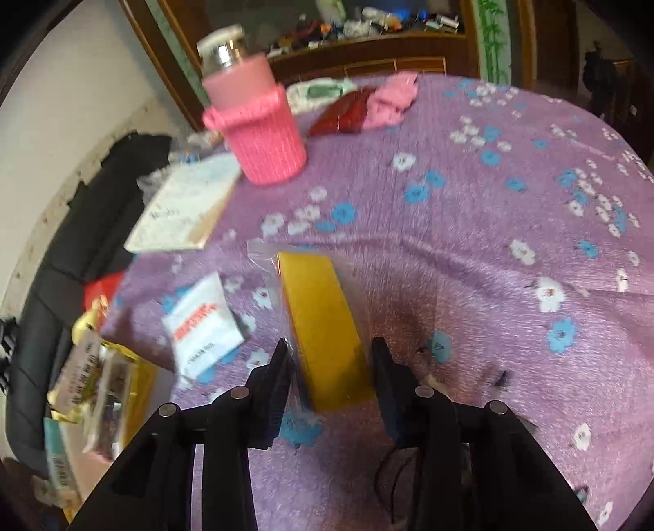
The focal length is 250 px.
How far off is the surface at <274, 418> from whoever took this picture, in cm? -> 7.4
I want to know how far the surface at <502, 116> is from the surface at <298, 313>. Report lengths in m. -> 0.411
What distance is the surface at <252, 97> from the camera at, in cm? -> 18.6
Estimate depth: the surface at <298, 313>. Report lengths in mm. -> 116
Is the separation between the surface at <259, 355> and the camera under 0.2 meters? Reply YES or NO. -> YES
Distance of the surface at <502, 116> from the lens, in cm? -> 25.8
